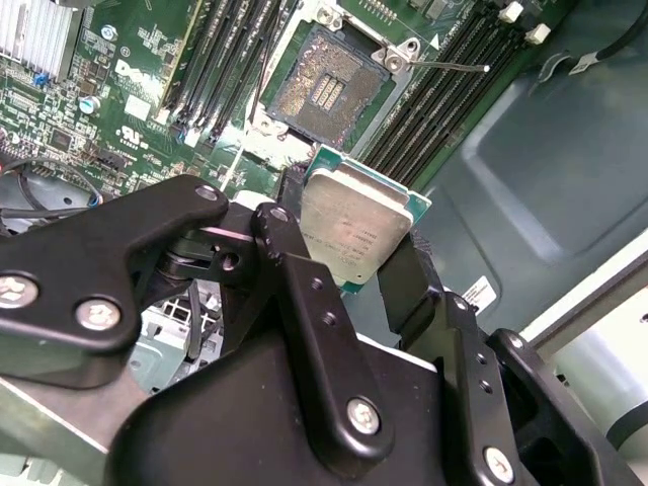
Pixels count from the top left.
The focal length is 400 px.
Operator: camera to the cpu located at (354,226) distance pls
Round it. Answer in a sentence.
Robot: Relative to the camera, the cpu located at (354,226) sits at a depth of 0.15 m.
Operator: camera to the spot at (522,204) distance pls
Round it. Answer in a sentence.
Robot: Relative to the camera, the spot at (522,204) sits at a depth of 0.19 m.
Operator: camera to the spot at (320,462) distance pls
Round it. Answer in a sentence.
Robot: Relative to the camera, the spot at (320,462) sits at a depth of 0.06 m.
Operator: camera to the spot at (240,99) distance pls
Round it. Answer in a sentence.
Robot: Relative to the camera, the spot at (240,99) sits at a depth of 0.24 m.
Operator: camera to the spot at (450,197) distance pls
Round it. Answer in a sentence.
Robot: Relative to the camera, the spot at (450,197) sits at a depth of 0.25 m.
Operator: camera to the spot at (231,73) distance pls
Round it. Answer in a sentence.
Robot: Relative to the camera, the spot at (231,73) sits at a depth of 0.23 m.
